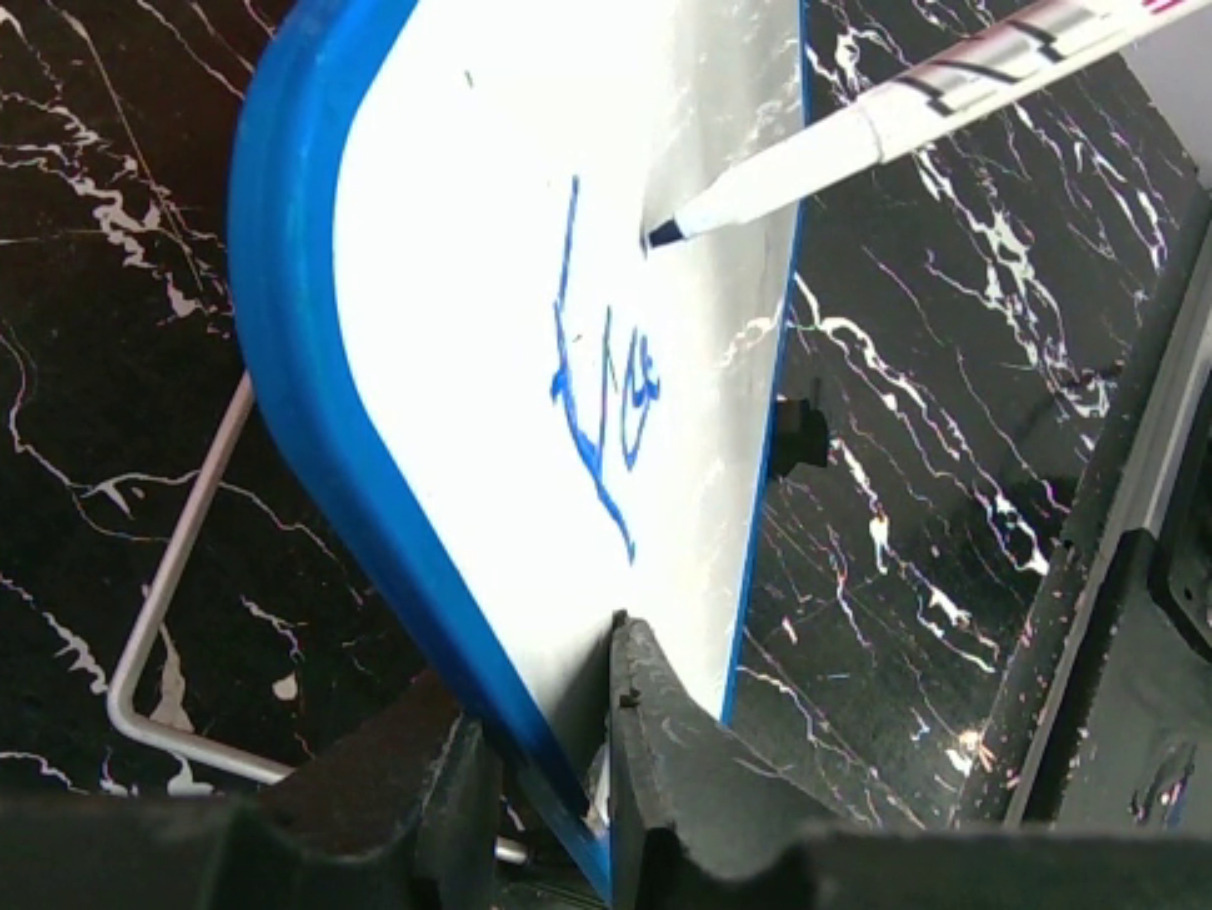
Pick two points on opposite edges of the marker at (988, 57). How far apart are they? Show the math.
Physical size ~ 1.1 cm
Edge pixels: (976, 32), (1011, 102)
Size in the image = sqrt((1011 - 976)**2 + (102 - 32)**2) = 78 px
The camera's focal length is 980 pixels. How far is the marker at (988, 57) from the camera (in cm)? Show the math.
Depth = focal length * physical size / size in the image = 980 * 1.1 / 78 = 13.8 cm
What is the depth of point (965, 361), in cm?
41.5
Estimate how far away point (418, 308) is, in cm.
8.2
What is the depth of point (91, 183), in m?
0.236
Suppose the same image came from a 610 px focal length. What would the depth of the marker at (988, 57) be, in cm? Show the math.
Depth = focal length * physical size / size in the image = 610 * 1.1 / 78 = 8.6 cm
